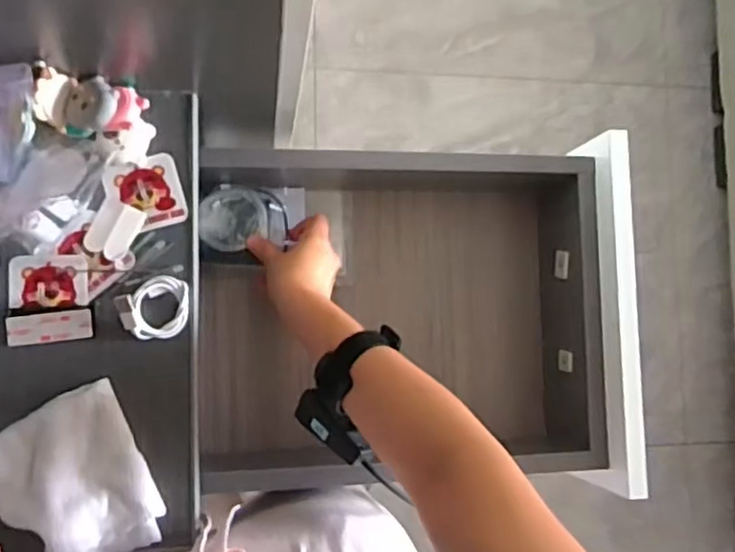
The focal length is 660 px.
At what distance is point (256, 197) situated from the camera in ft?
2.024

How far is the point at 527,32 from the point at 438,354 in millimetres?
862

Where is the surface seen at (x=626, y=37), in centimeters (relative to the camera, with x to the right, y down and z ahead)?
(51.1, -47.1, 130.5)

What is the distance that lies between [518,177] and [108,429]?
0.453 meters

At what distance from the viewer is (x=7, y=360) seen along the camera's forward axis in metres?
0.475

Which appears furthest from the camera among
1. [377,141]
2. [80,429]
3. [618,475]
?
[377,141]

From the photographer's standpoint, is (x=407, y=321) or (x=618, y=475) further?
(x=407, y=321)

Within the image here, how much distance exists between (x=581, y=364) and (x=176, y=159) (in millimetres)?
395

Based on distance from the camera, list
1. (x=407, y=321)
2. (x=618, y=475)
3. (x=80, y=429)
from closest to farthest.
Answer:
(x=80, y=429) < (x=618, y=475) < (x=407, y=321)

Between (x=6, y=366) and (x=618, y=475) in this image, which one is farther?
(x=618, y=475)

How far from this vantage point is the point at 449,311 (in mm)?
671

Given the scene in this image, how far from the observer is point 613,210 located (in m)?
0.588

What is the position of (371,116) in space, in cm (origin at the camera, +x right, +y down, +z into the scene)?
(0.7, -30.1, 124.8)

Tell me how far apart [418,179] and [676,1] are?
0.944 meters

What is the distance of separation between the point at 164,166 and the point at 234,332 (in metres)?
0.189

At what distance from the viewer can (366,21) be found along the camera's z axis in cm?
125.5

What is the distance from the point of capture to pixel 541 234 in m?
0.685

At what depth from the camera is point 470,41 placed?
4.211 ft

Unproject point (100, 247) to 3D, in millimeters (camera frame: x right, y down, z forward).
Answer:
(-201, -21, 495)

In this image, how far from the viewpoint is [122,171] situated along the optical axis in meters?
0.504

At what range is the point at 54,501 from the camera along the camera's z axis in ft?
1.462

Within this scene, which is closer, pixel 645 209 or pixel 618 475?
pixel 618 475

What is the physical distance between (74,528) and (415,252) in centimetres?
38.7
